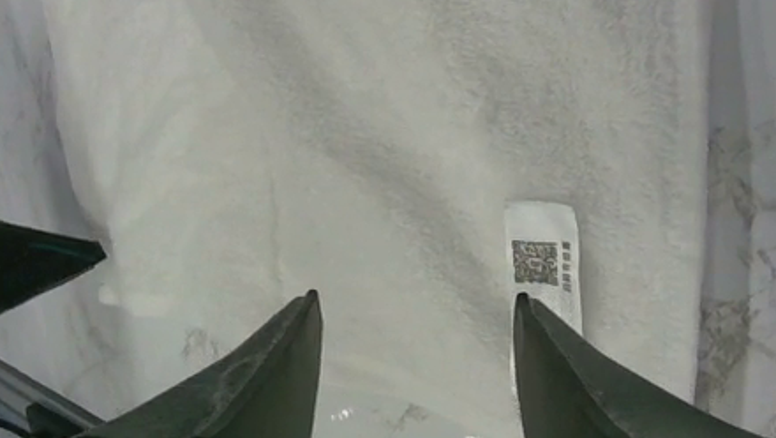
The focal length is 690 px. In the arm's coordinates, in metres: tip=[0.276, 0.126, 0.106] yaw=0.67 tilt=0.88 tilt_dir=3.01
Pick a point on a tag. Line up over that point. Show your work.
Tag: pixel (542, 235)
Going straight down, the gripper lands at: (611, 218)
Gap right in the image ≈ -0.025 m
Gap up in the image ≈ -0.011 m
Image right, in the arm's axes = (cos(yaw), sin(yaw)) = (cos(0.67), sin(0.67)) = (0.784, 0.621)
Image up, in the arm's axes = (-sin(yaw), cos(yaw)) = (-0.621, 0.784)
Move = gap right × image right + gap up × image up = -0.025 × (0.784, 0.621) + (-0.011) × (-0.621, 0.784) = (-0.013, -0.024) m
Goal = tip + move = (0.276, 0.126) + (-0.013, -0.024) = (0.263, 0.102) m
Distance to move = √((-0.013)² + (-0.024)²) = 0.027 m
Lined up already (within 0.02 m)? 0.027 ≥ 0.02, so no
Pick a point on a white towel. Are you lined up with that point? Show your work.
White towel: pixel (362, 22)
Going straight down, the gripper lands at: (611, 218)
Gap right in the image ≈ -0.106 m
Gap up in the image ≈ 0.061 m
Image right, in the arm's axes = (cos(yaw), sin(yaw)) = (cos(0.67), sin(0.67)) = (0.784, 0.621)
Image up, in the arm's axes = (-sin(yaw), cos(yaw)) = (-0.621, 0.784)
Move = gap right × image right + gap up × image up = -0.106 × (0.784, 0.621) + 0.061 × (-0.621, 0.784) = (-0.121, -0.018) m
Goal = tip + move = (0.276, 0.126) + (-0.121, -0.018) = (0.155, 0.108) m
Distance to move = √((-0.121)² + (-0.018)²) = 0.122 m
Lined up (within 0.02 m)? 0.122 ≥ 0.02, so no
